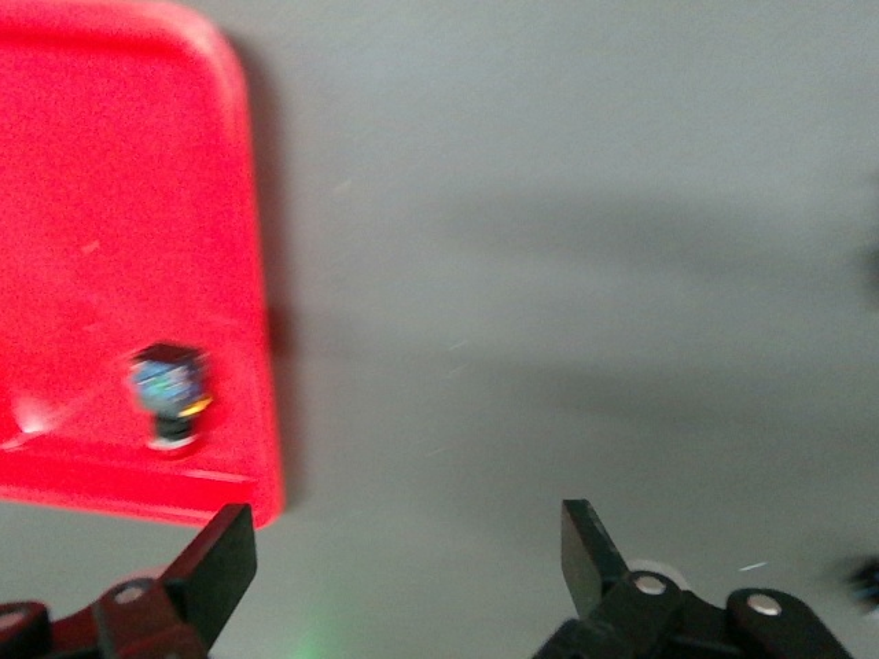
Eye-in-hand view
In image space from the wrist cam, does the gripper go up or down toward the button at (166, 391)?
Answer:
Up
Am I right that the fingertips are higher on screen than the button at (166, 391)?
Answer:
No
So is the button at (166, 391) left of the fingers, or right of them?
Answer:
Left
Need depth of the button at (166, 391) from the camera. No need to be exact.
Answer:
34 centimetres
